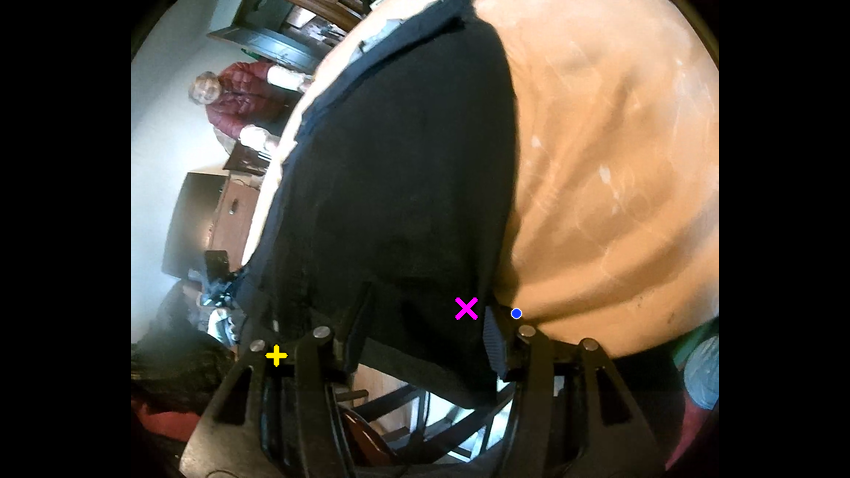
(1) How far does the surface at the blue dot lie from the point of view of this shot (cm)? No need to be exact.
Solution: 9
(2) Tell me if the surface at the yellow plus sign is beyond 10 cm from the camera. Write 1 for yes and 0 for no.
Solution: 0
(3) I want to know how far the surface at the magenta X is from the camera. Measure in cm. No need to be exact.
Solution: 11
